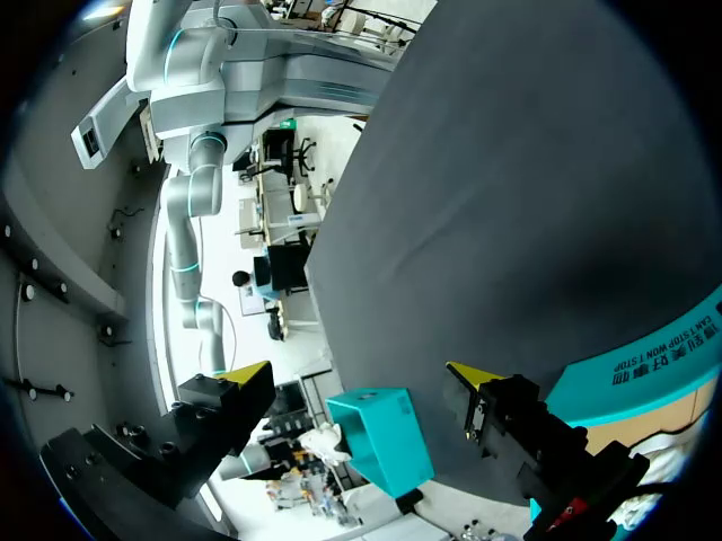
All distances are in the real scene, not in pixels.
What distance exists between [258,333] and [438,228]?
318.3cm

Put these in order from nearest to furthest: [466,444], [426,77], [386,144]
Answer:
1. [426,77]
2. [466,444]
3. [386,144]

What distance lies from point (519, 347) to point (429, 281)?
0.22 metres

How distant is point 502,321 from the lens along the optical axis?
0.31 meters

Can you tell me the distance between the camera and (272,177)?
13.556 ft

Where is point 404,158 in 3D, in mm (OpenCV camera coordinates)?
(94, -245, 446)

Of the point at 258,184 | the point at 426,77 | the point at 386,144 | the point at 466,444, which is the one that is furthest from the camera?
the point at 258,184

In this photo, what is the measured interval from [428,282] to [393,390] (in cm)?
33.5

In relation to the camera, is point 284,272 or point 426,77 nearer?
point 426,77

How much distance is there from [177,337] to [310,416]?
211.3 centimetres

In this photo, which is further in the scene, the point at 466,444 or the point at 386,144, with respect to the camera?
the point at 386,144

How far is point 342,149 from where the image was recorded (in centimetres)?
237.3

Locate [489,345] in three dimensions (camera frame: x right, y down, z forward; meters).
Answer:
(0.210, 0.112, 0.334)

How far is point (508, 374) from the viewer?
0.30 meters

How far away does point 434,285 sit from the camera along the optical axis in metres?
0.43

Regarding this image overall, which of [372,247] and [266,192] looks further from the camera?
[266,192]

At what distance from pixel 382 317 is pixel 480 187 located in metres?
0.41

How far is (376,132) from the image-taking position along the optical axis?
0.51 metres

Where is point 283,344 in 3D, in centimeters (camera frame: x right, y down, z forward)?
(-105.4, 94.9, 312.3)

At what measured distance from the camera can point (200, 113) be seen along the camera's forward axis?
45.7 centimetres

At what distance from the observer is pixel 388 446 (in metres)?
0.47

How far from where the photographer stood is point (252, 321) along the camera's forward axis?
3.08 m

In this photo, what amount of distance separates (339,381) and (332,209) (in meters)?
0.79
